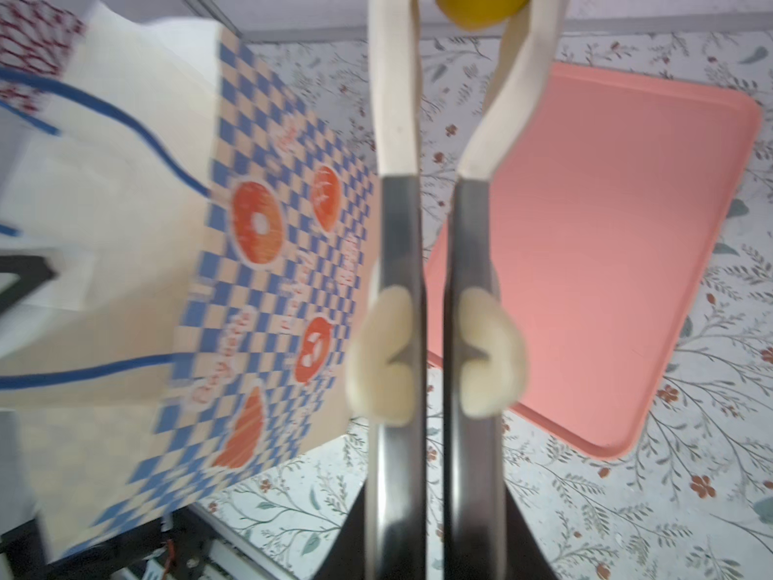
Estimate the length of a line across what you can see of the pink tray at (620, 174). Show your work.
Physical size ≈ 38.2 cm
Edge pixels: (525, 417), (656, 78)
Apparent size = √((656 − 525)² + (417 − 78)²) = 363 px
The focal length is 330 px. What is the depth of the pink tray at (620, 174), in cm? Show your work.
Distance from the camera = focal length × physical size ÷ apparent size = 330 × 38.2 ÷ 363 = 34.7 cm
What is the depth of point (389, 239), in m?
0.061
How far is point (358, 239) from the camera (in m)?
0.310
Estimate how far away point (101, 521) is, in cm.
16.7
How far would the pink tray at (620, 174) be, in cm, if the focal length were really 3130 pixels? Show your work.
Distance from the camera = focal length × physical size ÷ apparent size = 3130 × 38.2 ÷ 363 = 329.4 cm
